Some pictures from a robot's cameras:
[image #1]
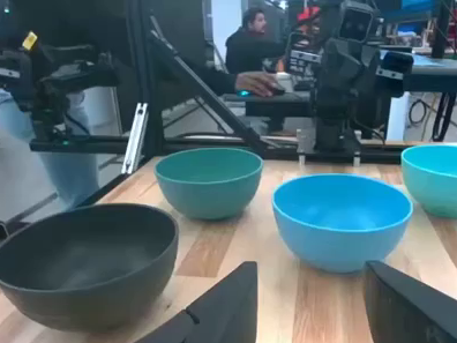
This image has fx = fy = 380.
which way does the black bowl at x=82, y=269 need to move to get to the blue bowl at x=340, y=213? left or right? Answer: right
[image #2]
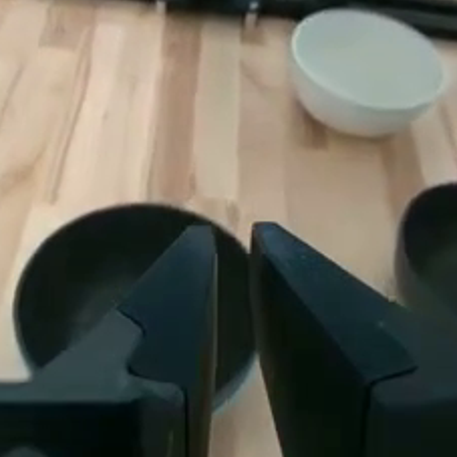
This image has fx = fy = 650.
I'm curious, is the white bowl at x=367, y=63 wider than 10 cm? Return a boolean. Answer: true
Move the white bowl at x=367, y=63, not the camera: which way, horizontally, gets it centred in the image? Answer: left
